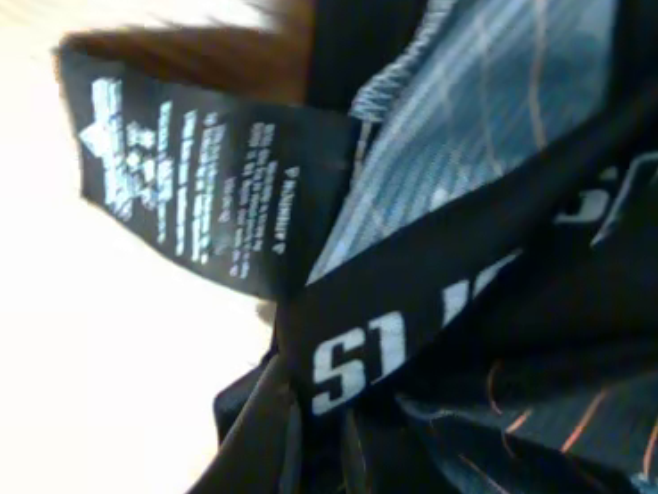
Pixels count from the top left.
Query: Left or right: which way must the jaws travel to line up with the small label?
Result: left
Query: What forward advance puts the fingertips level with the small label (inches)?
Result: 0.7 in
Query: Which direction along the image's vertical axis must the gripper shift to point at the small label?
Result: up
